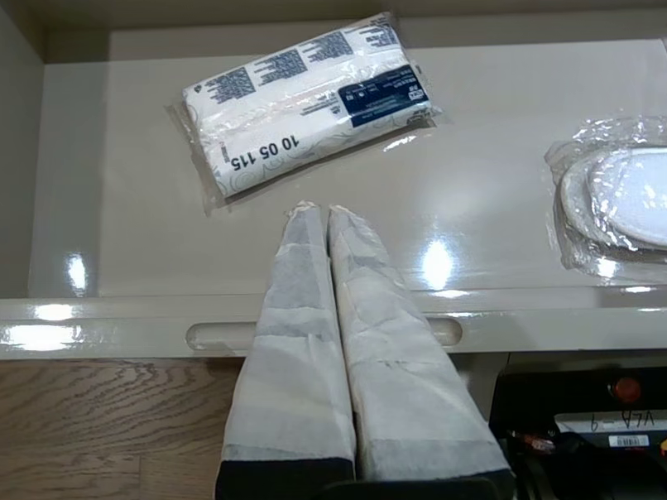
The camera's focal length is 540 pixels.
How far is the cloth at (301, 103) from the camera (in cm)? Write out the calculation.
Actual size: about 18.7 cm
Opposite edges: (198, 145), (408, 61)
Apparent size = sqrt((408 - 198)^2 + (145 - 61)^2) = 226 px
Depth = focal length * actual size / apparent size = 540 * 18.7 / 226 = 44.7 cm
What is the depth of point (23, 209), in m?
0.452
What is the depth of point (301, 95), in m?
0.439
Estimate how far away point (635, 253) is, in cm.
42.8
